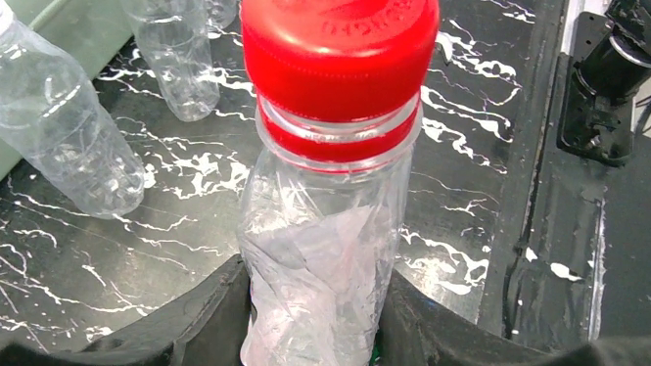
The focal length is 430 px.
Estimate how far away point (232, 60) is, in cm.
44.6
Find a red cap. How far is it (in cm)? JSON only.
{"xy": [338, 30], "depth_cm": 6.0}
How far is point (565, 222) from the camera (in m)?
0.40
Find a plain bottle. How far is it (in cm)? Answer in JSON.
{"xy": [26, 84], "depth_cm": 22.5}
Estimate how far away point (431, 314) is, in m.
0.09
